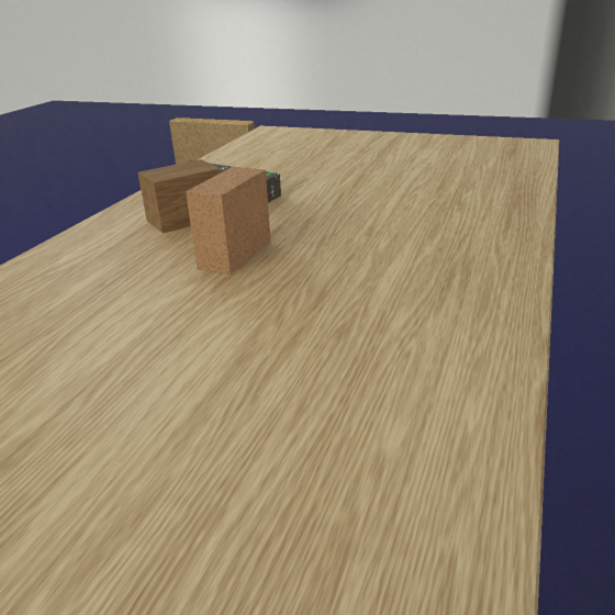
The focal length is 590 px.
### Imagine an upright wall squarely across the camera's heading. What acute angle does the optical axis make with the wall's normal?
About 29°.

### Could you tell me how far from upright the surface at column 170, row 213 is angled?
About 0°.

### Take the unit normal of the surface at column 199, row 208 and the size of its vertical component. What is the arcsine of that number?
About 0°.

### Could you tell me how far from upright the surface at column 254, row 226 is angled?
About 0°.

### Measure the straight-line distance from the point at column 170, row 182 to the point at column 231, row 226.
About 16.7 cm.

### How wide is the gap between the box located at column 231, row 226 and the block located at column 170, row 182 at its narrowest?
About 8.1 cm.

